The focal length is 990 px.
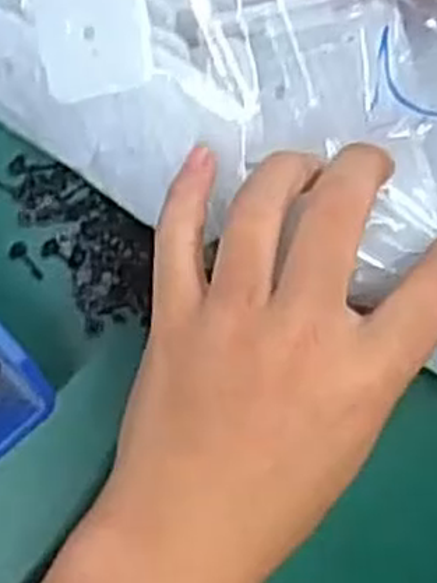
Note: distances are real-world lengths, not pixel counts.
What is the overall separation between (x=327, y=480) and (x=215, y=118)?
4.98 inches

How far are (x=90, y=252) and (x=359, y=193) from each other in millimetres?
124

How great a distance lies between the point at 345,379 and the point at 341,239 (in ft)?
0.14

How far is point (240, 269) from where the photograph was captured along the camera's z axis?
0.31 meters

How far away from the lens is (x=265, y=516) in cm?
30.7

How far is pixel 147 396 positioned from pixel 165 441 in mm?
17

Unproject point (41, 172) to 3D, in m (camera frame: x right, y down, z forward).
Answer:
(-0.071, -0.048, 0.390)

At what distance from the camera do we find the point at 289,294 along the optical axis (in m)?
0.30

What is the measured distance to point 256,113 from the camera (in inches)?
13.60

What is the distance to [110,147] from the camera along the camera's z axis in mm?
363

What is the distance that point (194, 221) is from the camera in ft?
1.08

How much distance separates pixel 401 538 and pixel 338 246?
15.5 cm

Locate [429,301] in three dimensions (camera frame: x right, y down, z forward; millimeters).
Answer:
(64, 2, 312)

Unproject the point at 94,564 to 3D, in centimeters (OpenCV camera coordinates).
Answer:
(-3.8, 8.1, 30.3)

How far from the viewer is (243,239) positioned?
0.31 metres

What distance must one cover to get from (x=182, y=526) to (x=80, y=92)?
153 millimetres

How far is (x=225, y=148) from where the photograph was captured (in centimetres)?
34.7

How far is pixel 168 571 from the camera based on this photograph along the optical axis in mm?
302
